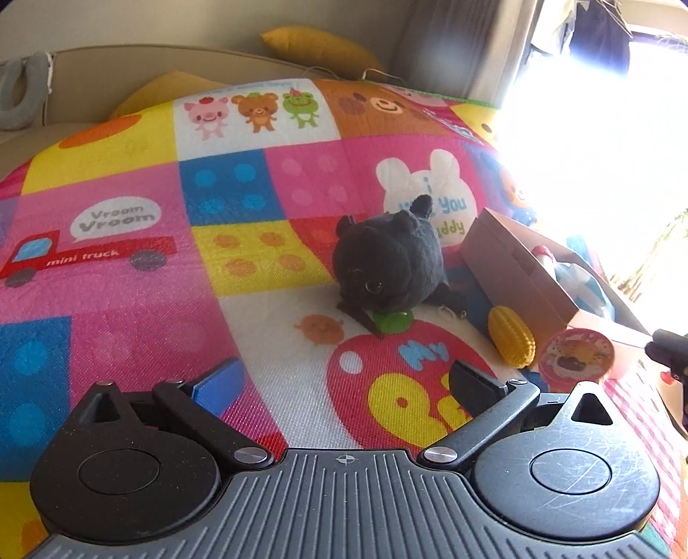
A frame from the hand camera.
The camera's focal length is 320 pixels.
- the point at (231,241) distance from lens: 255 mm
- the yellow corn seen at (512,342) distance from lens: 227 mm
- the round printed lid seen at (576,355) distance from lens: 216 mm
- the point at (495,291) distance from lens: 303 mm
- the black plush seen at (389,262) distance from lens: 199 mm
- the point at (498,118) distance from lens: 629 mm
- more distant: the point at (159,347) or the point at (274,40): The point at (274,40)
- range to the point at (559,414): 68 mm
